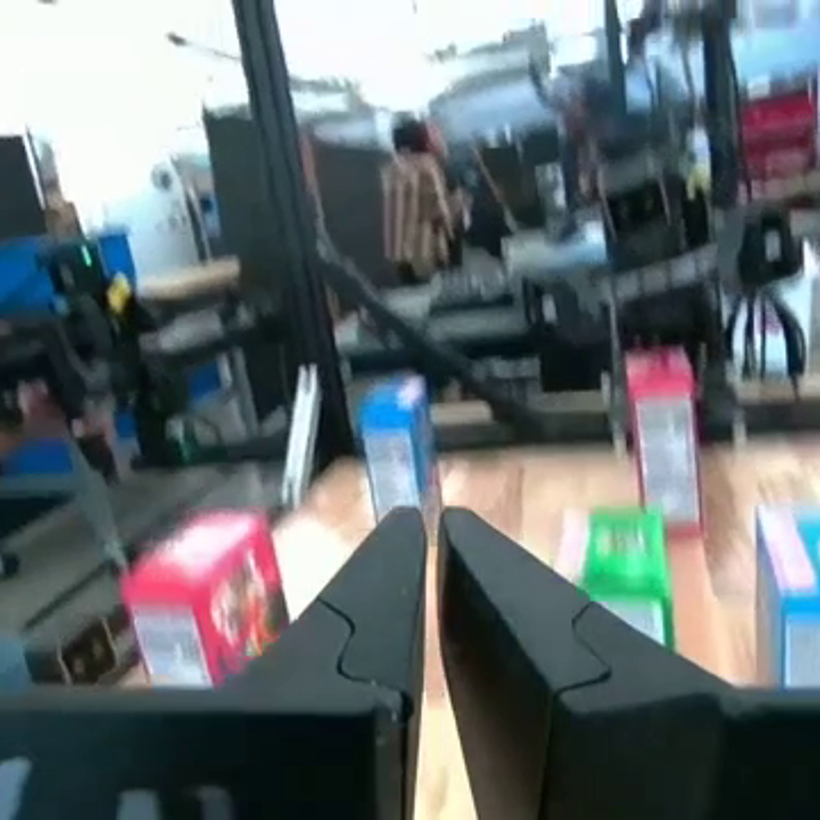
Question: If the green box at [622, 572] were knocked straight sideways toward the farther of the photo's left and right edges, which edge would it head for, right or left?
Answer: left

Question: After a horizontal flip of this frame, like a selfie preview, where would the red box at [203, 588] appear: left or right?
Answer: right

